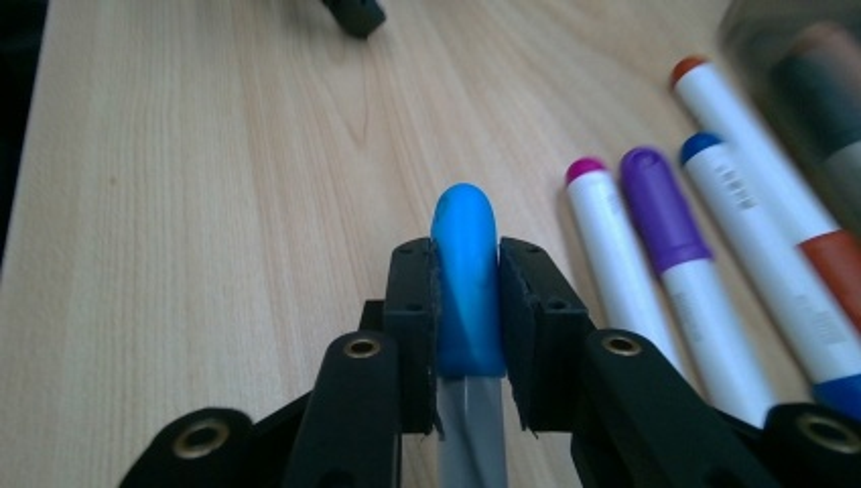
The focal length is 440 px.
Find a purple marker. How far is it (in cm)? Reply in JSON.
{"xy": [725, 358], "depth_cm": 12.0}
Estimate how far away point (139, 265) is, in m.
0.146
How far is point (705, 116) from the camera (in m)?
0.170
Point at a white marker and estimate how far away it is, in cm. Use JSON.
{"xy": [632, 308], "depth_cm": 12.7}
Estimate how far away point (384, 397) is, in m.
0.058
